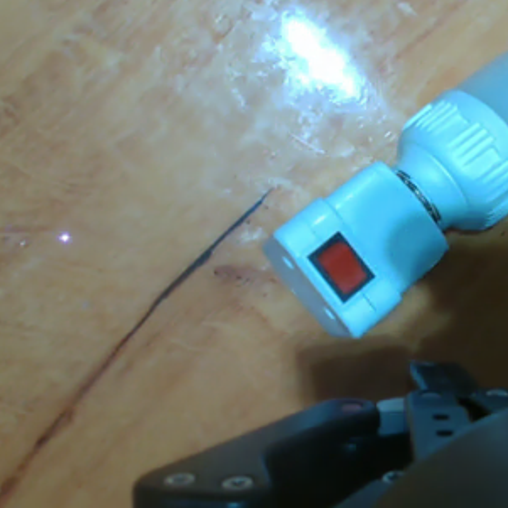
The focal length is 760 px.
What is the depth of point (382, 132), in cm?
30.9
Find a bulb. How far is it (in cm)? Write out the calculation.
Pixel: (495, 137)
Endpoints: (398, 145), (468, 230)
Size in pixels = √((468 - 398)² + (230 - 145)²) = 110 px
Real size ≈ 3.8 cm
Distance = focal length × real size / size in pixels = 760 × 3.8 / 110 = 26.3 cm
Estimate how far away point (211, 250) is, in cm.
31.7
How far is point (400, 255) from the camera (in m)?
0.24
